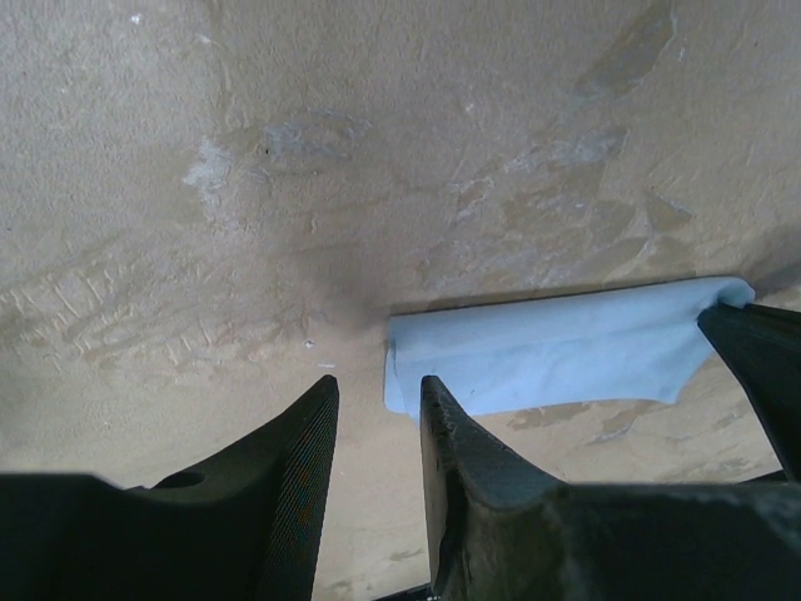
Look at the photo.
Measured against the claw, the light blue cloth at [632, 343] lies right.
